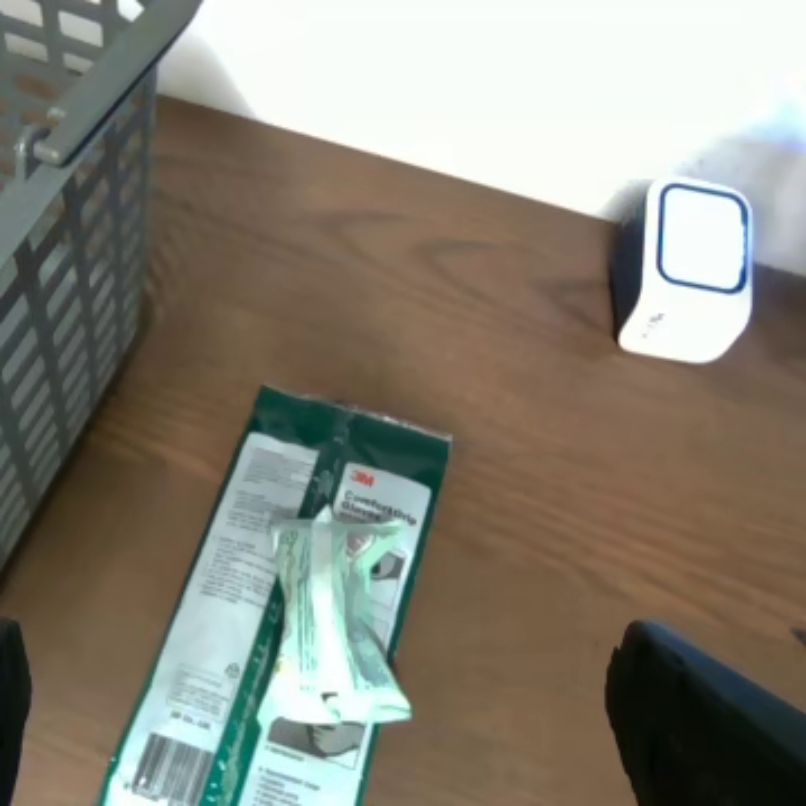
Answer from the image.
Input: Find the distance between the package seen at column 325, row 455 and the camera.
Output: 498 mm
Input: The gripper needs to line up with the package seen at column 325, row 455; what side-to-side move does that take?
Output: Right by 8 mm
